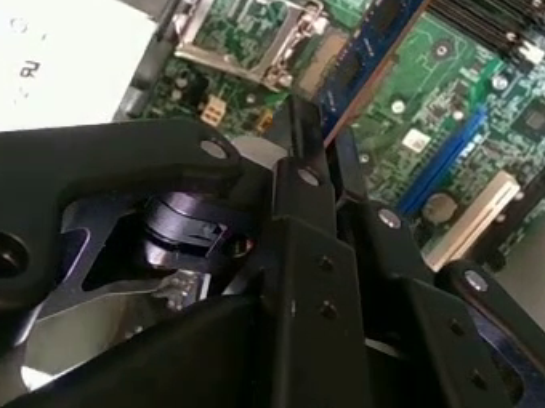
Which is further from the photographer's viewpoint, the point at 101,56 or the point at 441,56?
the point at 441,56

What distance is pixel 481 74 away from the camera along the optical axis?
33.8 centimetres

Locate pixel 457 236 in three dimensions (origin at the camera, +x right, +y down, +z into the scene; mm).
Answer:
(112, 19, 385)

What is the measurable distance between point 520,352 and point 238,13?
25.5 cm

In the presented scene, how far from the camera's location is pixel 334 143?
148mm

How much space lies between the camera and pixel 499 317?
0.11 m

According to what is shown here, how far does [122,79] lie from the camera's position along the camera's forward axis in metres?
0.19

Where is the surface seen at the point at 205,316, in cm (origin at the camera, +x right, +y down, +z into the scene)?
(-0.9, 1.4, 8.3)

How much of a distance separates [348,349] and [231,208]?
42 mm

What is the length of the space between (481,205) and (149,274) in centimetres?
30.4

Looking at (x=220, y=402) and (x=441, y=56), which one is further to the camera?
(x=441, y=56)

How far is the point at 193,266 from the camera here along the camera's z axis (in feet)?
0.36

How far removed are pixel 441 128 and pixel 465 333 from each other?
11.03 inches

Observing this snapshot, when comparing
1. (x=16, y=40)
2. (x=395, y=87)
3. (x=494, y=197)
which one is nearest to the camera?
(x=16, y=40)

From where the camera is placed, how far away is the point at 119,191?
0.305 ft

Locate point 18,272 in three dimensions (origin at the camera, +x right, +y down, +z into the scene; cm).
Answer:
(-2.8, 0.8, 7.2)

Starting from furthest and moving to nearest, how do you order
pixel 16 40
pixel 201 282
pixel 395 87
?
pixel 395 87 > pixel 16 40 > pixel 201 282

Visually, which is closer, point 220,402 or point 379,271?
point 220,402

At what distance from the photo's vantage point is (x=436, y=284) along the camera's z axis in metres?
0.12

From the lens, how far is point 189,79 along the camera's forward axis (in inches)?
13.41

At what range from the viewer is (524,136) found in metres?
0.36

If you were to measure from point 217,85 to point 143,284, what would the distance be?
249 millimetres

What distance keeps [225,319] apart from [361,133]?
0.932ft
